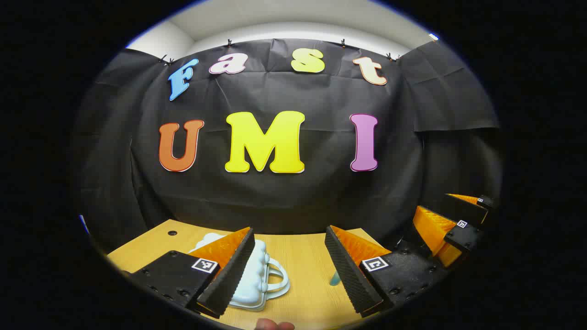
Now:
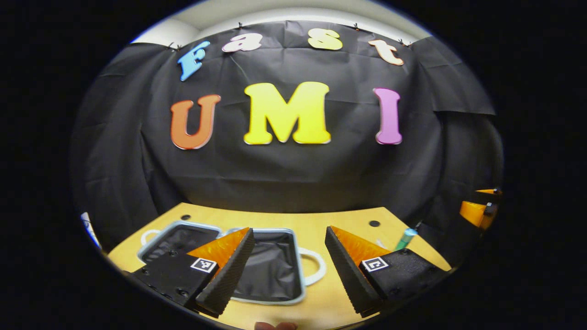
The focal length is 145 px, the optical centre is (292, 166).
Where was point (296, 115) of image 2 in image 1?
[273, 145]
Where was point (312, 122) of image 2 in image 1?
[287, 152]
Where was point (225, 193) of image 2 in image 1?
[208, 215]
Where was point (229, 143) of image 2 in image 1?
[212, 169]
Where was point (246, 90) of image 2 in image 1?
[227, 119]
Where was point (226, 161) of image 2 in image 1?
[208, 186]
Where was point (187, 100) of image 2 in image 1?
[174, 123]
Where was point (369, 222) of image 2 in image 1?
hidden
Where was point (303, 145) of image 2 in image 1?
[279, 174]
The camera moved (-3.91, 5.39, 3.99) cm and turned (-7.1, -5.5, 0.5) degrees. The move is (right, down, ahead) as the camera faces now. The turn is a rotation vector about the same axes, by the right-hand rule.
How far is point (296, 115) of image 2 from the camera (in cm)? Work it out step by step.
Same point in image 1: (273, 145)
Lens distortion: too large to triangulate
Estimated depth: about 53.3 cm
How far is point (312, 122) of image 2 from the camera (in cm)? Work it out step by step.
Same point in image 1: (287, 152)
Lens distortion: too large to triangulate
Estimated depth: about 53.6 cm
